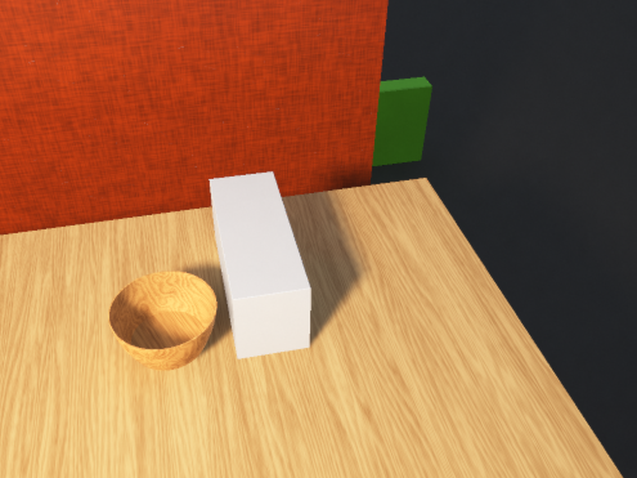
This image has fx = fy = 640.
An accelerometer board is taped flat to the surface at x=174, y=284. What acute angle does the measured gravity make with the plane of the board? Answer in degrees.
14
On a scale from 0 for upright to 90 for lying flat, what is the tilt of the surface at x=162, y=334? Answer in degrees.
90
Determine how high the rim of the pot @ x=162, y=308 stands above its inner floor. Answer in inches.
2
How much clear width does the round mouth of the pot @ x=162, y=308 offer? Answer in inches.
5
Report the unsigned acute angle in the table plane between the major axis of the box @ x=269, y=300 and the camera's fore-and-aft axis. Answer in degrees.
15
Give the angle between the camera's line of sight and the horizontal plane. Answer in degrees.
41
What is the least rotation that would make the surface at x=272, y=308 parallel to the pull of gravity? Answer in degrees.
0
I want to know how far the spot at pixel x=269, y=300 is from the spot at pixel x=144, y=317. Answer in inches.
8
